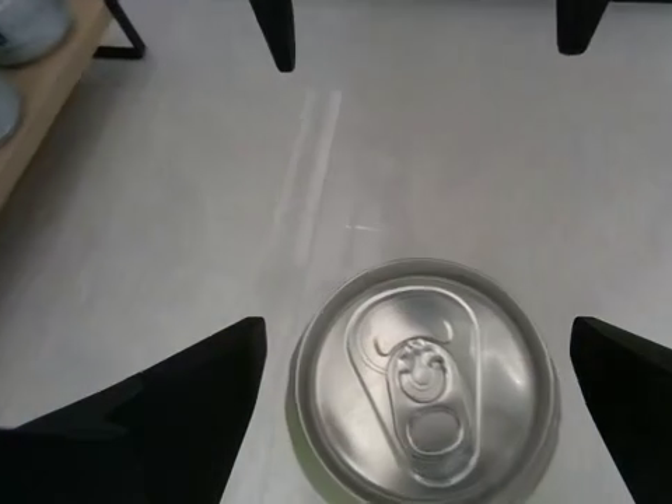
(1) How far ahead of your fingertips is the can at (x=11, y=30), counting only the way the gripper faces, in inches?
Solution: The can at (x=11, y=30): 6.7 in.
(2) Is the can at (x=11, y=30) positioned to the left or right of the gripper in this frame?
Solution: Left for the can at (x=11, y=30).
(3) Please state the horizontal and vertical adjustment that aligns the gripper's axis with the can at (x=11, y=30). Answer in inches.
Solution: You'd move 8.0 in left and 3.4 in up.
